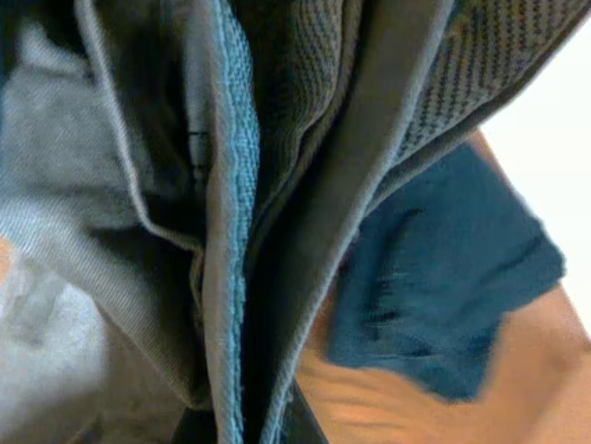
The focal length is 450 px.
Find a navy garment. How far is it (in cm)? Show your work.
Pixel: (454, 259)
Opposite edges: (378, 366), (507, 187)
Apparent span = sqrt((507 - 378)^2 + (366 - 187)^2) = 221 px
Physical span: about 23.0 cm
Depth = focal length * physical span / apparent span = 450 * 23.0 / 221 = 46.8 cm
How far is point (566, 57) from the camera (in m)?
0.37
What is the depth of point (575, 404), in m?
0.69
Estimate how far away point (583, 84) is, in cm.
37.9
